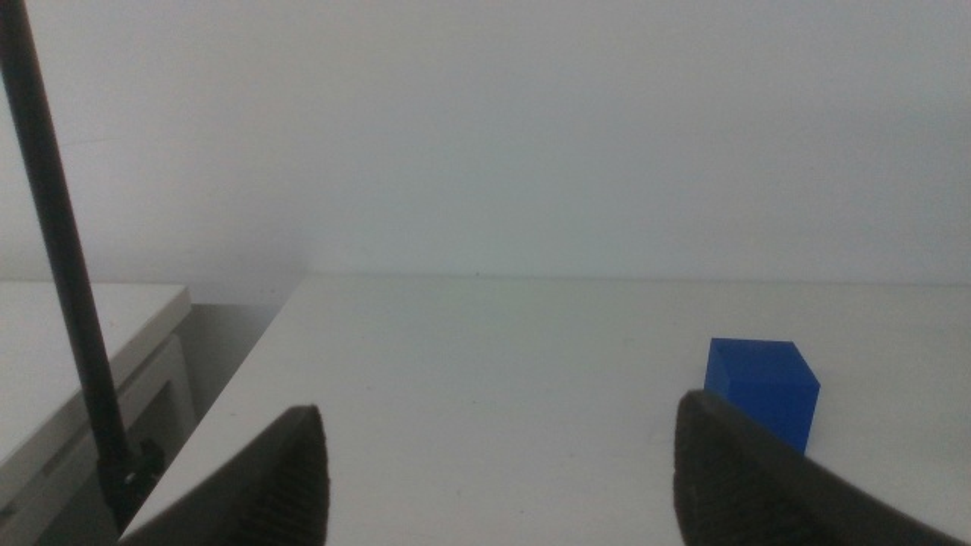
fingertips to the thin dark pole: 0.424 meters
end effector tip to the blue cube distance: 0.312 meters
